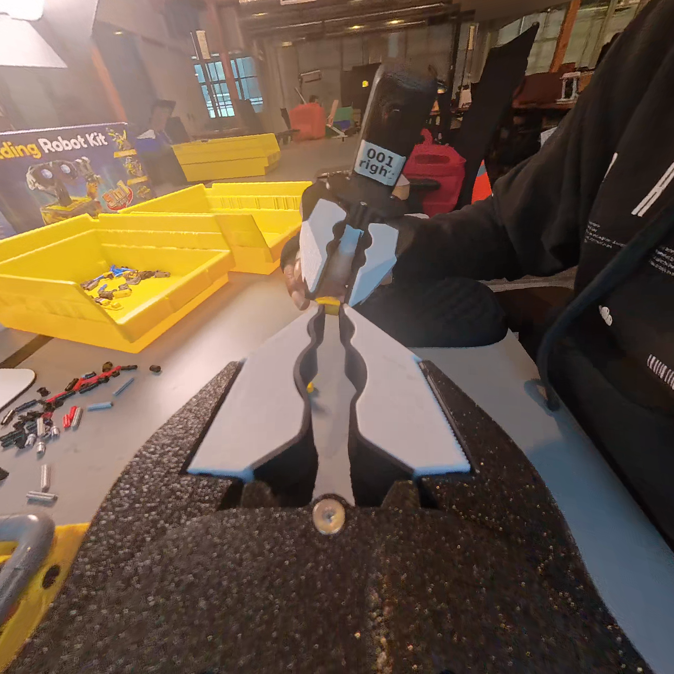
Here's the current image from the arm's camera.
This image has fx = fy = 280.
<question>Is the surface at column 152, row 302 further back in the scene than the kit box near column 69, row 171?</question>
<answer>no</answer>
<question>What's the as-the-crow-flies distance from the surface at column 569, row 78 to the kit box near column 69, row 171 (metres)?</question>
<answer>4.109 m</answer>
<question>Is distance camera to the surface at column 191, row 144 smaller than 0.41 m?</question>
<answer>no</answer>
<question>How much distance separates the camera from the surface at column 569, row 78 (metres)?</question>
<answer>2.701 m</answer>
<question>depth from camera for the surface at column 179, row 157
Report lengths in metres.</question>
<answer>0.886 m</answer>
<question>Estimate the distance from the camera to the surface at column 586, row 555. Report lengths in metres.</question>
<answer>0.158 m</answer>
